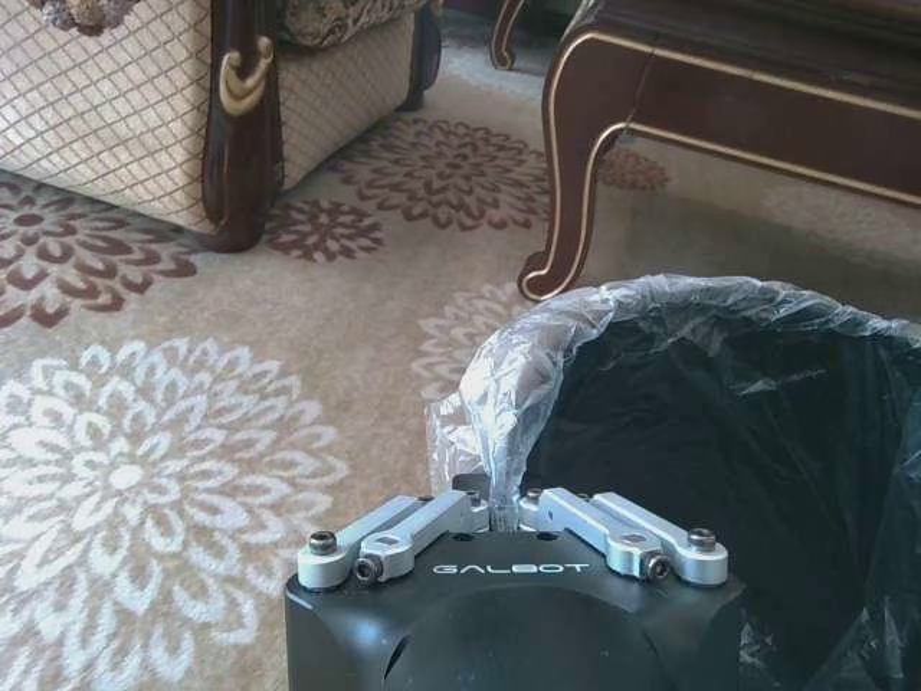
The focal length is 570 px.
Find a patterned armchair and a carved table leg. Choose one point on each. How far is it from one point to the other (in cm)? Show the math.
Patterned armchair: at (180, 115), depth ≈ 75.1 cm
Carved table leg: at (596, 75), depth ≈ 72.5 cm
Offset in the image plane ≈ 55.0 cm
Depth offset = 75.1 - 72.5 = 2.6 cm
Distance = √(offset in the image plane² + depth offset²) = √(55.0² + 2.6²) = 55.1 cm
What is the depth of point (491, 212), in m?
1.18
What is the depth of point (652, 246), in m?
1.18
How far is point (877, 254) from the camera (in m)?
1.33
